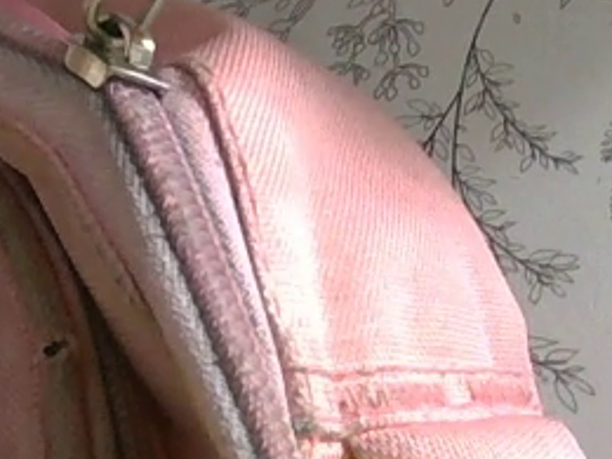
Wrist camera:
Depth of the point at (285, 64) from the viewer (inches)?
Relative to the camera, the point at (285, 64) sits at a depth of 4.6 inches.
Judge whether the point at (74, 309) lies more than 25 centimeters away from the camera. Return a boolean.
False
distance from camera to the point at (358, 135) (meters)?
The z-distance from the camera to the point at (358, 135) is 0.116 meters.
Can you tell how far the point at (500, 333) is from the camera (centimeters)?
Relative to the camera, the point at (500, 333) sits at a depth of 11.3 centimeters.
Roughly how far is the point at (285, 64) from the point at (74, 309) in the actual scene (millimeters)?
Measured in 3D, the distance from the point at (285, 64) to the point at (74, 309) is 40 millimeters.
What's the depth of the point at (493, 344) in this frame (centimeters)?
From the lens, the point at (493, 344) is about 11.1 centimeters away.
